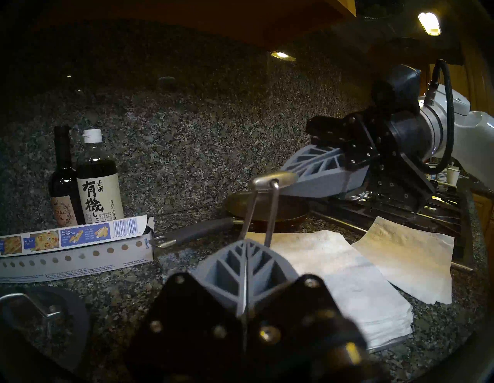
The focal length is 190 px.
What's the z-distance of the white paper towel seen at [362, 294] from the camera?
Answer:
approximately 6.5 in
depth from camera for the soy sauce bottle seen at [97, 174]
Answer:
approximately 10.7 in
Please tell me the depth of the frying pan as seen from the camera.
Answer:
approximately 18.2 in
